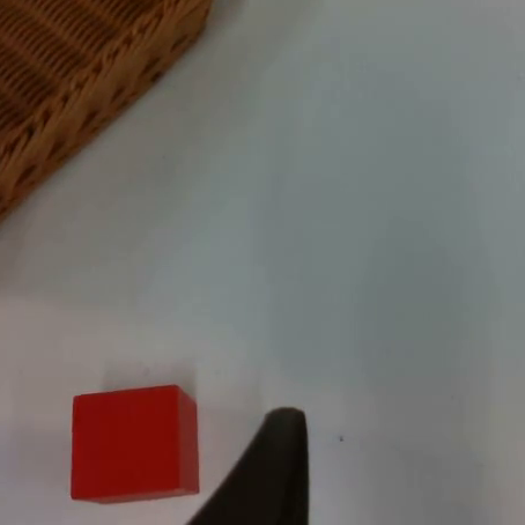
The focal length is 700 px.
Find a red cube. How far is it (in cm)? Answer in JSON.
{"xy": [135, 437], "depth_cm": 32.5}
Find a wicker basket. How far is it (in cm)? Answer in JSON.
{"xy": [68, 44], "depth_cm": 45.1}
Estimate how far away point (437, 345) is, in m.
0.392
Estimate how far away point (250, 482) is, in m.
0.087
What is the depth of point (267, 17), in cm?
48.0
